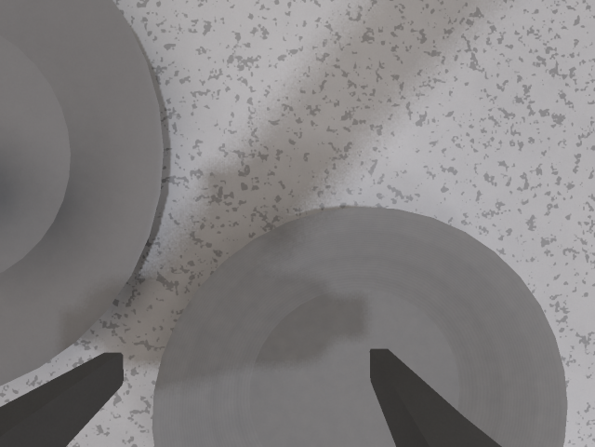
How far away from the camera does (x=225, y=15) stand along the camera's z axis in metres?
0.18

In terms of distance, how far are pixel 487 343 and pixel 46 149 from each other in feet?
0.80

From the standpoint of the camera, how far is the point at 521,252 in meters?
0.19

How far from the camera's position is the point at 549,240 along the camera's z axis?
19.2 cm

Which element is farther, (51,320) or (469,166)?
(469,166)

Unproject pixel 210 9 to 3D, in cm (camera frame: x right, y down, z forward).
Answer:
(-4.4, -10.9, 18.0)

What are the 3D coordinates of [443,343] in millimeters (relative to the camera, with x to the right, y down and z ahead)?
(78, 64, 187)

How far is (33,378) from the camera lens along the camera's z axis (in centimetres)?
18.2

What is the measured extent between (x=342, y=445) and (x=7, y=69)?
0.26 meters

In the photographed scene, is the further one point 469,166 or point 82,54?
point 469,166

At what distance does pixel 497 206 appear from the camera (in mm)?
190

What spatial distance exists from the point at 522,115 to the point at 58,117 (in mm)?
240

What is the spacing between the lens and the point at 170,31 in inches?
7.06

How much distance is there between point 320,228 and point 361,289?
0.145 feet

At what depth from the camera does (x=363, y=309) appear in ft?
0.60

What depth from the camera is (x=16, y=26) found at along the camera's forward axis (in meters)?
0.17
